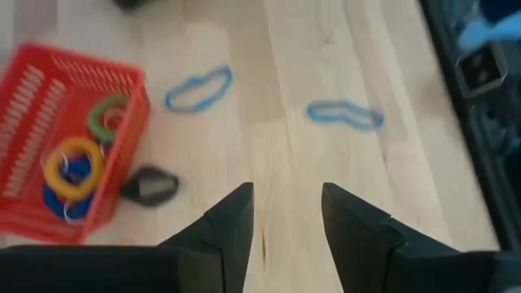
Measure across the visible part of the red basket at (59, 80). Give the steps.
Physical size ≈ 15.2 cm
Edge pixels: (42, 239), (84, 55)
Apparent size = √((84 - 42)² + (239 - 55)²) = 189 px
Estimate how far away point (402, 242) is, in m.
0.060
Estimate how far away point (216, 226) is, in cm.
6.7
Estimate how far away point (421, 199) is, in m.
0.267
